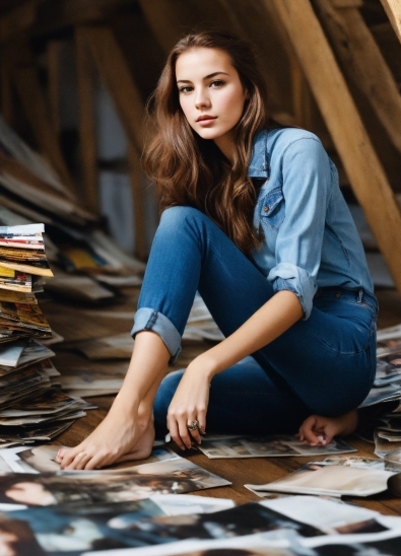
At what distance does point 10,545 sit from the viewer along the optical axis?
1.09 m

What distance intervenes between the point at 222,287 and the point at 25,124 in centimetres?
349

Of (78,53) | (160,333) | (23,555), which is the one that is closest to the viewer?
(23,555)

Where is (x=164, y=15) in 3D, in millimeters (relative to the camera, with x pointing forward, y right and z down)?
(3331, -146, -1082)

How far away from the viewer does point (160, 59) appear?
3.91m

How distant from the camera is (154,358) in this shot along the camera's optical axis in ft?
5.11

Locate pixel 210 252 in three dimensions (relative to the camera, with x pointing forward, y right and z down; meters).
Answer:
(1.63, 0.02, -0.05)

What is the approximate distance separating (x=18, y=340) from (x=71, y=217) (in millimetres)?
1958

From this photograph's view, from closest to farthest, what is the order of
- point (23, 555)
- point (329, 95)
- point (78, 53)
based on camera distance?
point (23, 555) → point (329, 95) → point (78, 53)

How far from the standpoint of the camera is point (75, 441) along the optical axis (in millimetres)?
1776

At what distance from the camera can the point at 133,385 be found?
156cm

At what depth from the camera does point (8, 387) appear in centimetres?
186

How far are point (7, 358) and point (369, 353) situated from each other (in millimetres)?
786

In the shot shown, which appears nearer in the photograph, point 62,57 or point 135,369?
point 135,369

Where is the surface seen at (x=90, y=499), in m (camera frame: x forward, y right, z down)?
(1.31, -0.18, 0.35)

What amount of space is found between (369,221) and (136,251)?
1855 millimetres

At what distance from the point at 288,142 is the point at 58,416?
817 millimetres

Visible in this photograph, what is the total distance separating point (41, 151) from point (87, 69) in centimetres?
66

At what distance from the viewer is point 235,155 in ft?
5.84

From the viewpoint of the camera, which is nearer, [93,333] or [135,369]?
[135,369]

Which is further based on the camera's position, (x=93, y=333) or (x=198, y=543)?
(x=93, y=333)

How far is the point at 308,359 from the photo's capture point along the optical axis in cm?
163

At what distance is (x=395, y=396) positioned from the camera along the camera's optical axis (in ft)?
5.94
